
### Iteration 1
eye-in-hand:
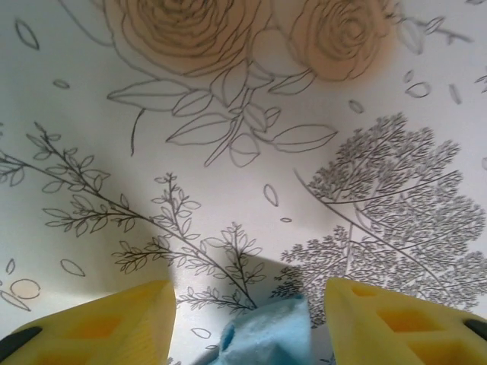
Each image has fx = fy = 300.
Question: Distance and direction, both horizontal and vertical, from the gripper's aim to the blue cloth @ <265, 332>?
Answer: right: 0.5 cm / down: 1.7 cm


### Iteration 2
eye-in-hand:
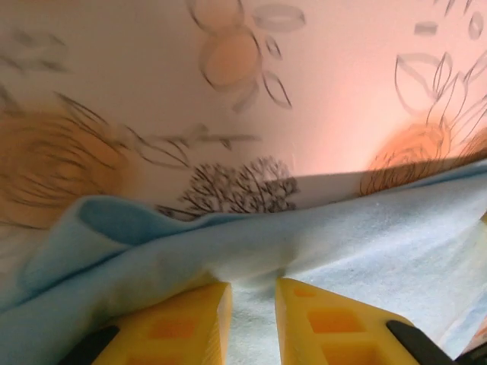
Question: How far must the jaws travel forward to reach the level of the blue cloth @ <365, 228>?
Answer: 0.9 cm

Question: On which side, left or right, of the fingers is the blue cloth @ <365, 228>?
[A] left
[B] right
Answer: [B]


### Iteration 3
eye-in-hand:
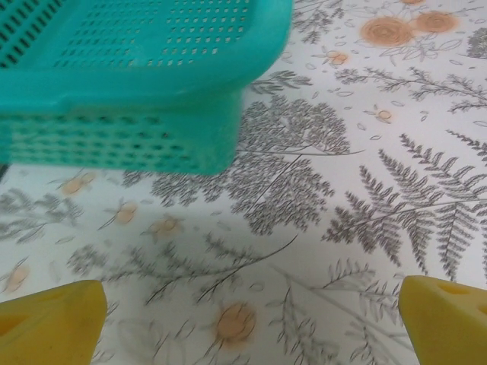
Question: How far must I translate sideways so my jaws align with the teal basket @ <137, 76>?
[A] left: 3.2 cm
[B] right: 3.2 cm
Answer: [A]

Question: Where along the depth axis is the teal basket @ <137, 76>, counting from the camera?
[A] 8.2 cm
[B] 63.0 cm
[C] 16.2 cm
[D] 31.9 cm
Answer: [A]

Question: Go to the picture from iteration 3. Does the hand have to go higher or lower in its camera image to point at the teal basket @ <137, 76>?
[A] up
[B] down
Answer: [A]

